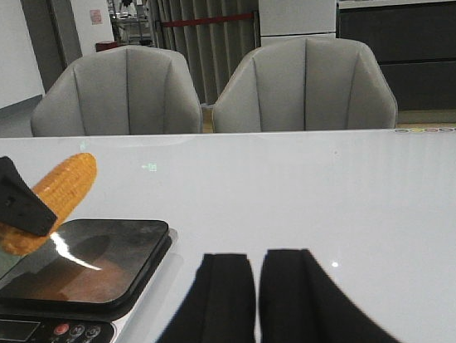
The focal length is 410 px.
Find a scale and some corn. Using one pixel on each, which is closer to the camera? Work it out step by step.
Scale: pixel (59, 310), depth ≈ 36.4 cm
Corn: pixel (64, 187), depth ≈ 41.5 cm
Comparison: 36.4 < 41.5
Closer to the camera: scale
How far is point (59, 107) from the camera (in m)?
1.192
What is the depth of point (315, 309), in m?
0.097
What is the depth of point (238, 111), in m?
1.140
